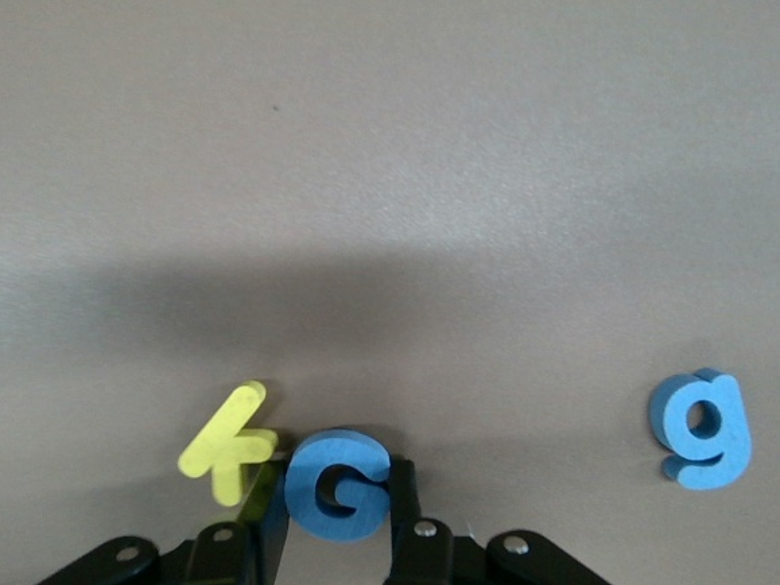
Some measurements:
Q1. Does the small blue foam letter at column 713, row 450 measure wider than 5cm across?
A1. No

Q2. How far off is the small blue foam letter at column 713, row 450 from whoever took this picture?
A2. 15.0cm

